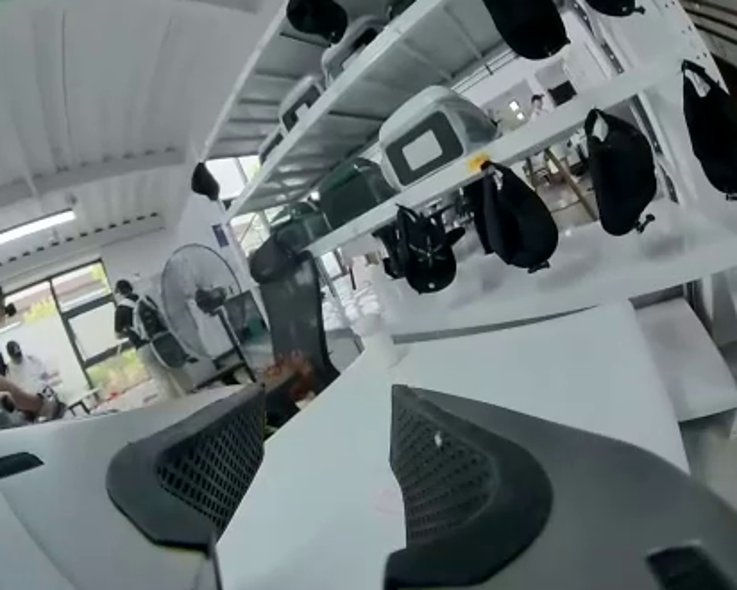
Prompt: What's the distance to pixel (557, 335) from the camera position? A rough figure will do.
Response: around 46 centimeters

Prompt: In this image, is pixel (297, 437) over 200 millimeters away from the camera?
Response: yes

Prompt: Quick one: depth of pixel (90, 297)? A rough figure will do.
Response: around 286 centimeters

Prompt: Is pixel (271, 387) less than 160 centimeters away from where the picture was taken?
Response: yes

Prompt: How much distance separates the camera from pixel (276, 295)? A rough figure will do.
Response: around 114 centimeters

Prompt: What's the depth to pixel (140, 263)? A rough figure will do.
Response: around 325 centimeters

